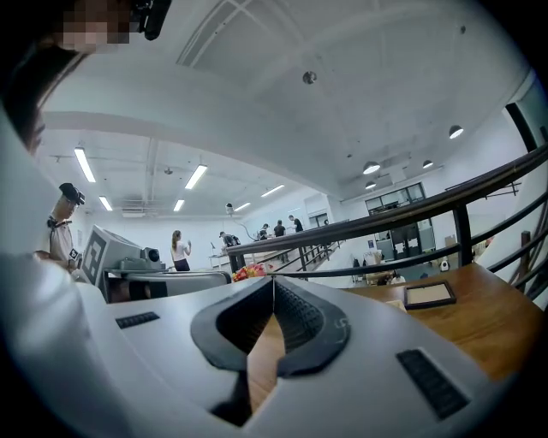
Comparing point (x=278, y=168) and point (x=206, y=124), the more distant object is point (x=278, y=168).
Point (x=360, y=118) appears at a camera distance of 2.52 metres.
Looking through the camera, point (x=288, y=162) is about 2.61 metres away.
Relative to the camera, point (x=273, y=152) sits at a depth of 2.28 metres.
